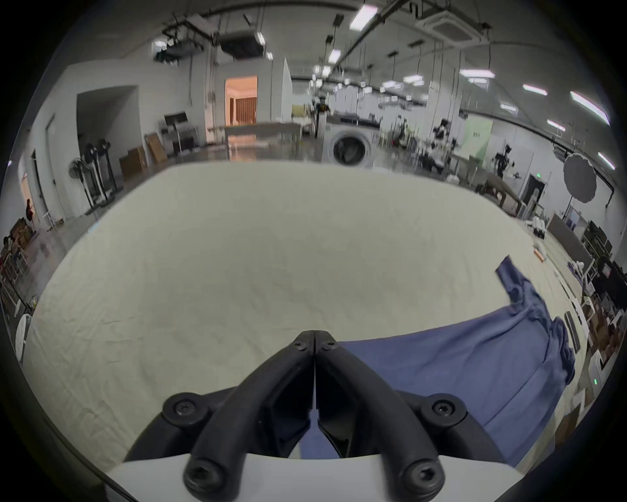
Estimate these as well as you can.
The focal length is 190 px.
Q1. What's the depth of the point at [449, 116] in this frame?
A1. Approximately 431.6 cm.

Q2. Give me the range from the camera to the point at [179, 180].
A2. The point at [179, 180] sits about 55.5 cm away.

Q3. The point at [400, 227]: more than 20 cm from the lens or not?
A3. yes

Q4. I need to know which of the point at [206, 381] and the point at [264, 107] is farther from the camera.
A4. Probably the point at [264, 107].

